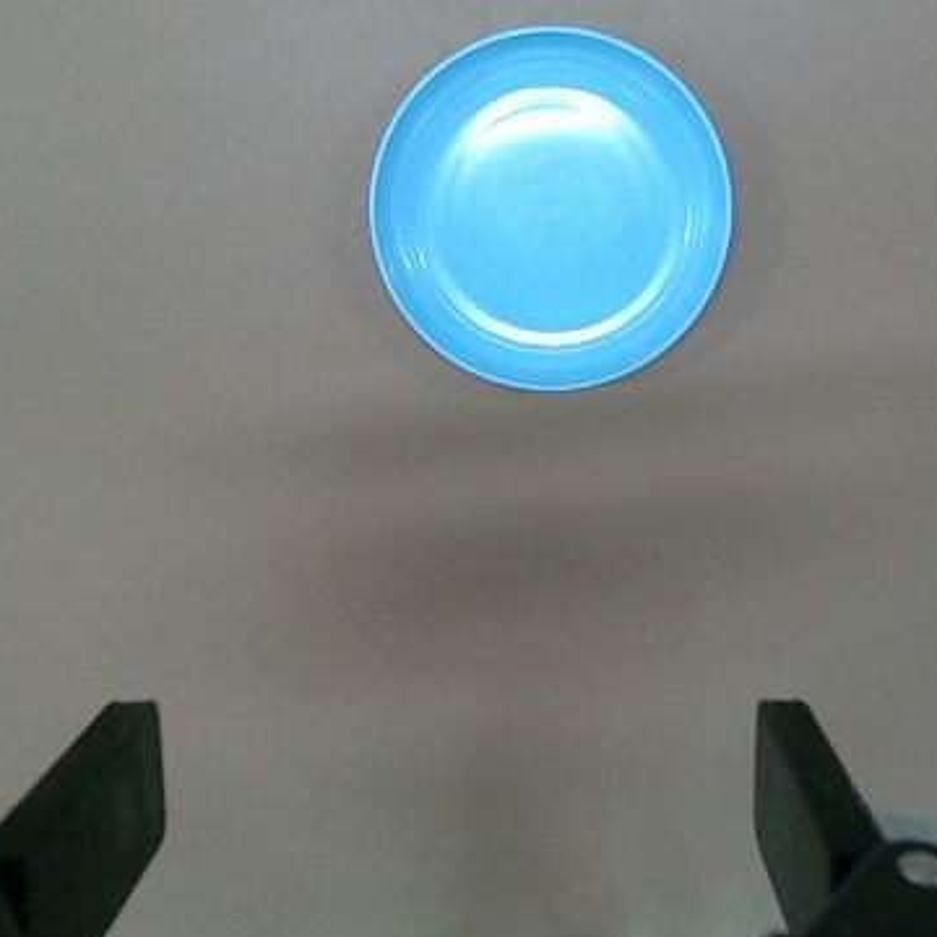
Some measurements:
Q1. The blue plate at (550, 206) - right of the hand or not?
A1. yes

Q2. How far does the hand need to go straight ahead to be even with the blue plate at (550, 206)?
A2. 41.5 cm

